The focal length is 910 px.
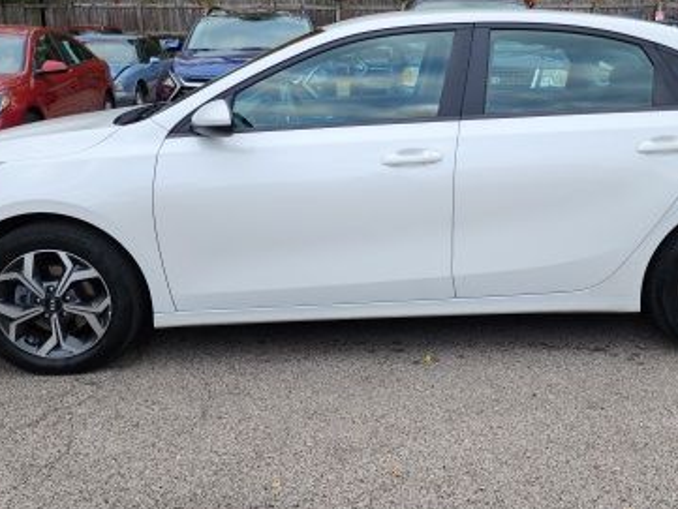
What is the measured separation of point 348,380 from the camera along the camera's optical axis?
13.9ft

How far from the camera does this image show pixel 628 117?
4.17 m

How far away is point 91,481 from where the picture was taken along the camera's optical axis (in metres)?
3.43

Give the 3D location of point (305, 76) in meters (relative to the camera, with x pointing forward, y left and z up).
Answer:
(4.28, 0.15, 0.84)

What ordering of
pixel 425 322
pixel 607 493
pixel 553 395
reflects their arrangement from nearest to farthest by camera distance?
pixel 607 493 → pixel 553 395 → pixel 425 322

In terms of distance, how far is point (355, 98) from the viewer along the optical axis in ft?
13.9

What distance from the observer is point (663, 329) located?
4314mm

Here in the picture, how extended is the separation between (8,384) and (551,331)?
2.67 metres

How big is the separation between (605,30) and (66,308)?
2.86 metres

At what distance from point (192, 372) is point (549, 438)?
1.75 m

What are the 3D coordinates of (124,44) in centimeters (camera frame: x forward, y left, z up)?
(1546, 353, 350)

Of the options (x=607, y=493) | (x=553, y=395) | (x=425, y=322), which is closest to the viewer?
(x=607, y=493)

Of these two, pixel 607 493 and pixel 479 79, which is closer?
pixel 607 493

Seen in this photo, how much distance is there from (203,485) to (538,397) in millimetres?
1486

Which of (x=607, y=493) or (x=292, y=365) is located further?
(x=292, y=365)

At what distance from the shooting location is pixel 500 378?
4.16m

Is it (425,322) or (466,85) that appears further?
(425,322)

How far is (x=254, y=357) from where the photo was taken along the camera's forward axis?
457 cm

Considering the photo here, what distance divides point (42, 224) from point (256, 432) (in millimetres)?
1430

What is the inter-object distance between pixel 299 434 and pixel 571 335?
5.61ft

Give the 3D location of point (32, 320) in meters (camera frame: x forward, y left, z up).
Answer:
(4.39, 1.41, -0.30)

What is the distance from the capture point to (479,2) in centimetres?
1062

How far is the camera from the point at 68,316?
4391mm
